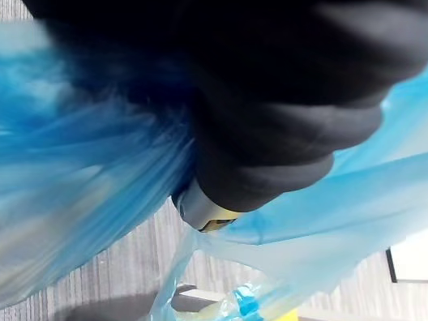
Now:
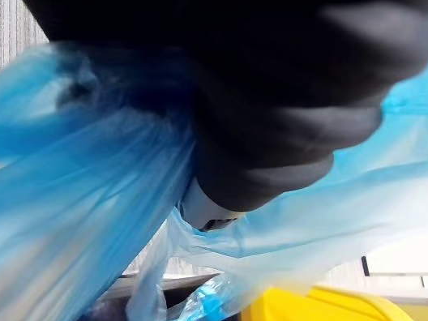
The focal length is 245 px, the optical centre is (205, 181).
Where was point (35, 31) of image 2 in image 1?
hidden
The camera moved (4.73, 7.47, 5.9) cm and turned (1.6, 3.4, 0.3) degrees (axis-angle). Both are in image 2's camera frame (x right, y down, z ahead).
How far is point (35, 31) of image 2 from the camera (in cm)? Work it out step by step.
Match in image 1: hidden, so can't triangulate
Depth by eye ≈ 65.9 cm
